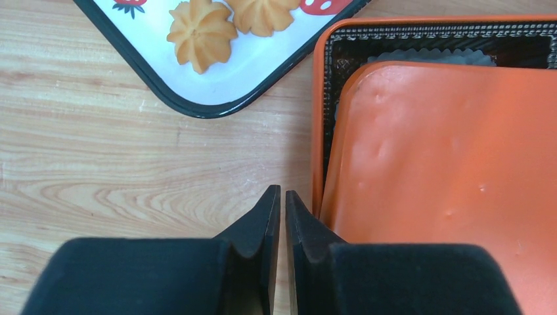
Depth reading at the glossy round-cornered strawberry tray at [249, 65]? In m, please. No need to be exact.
0.18
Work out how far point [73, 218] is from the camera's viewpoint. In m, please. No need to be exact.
0.21
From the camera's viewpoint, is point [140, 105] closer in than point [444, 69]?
No
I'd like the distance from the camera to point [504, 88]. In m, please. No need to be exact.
0.14
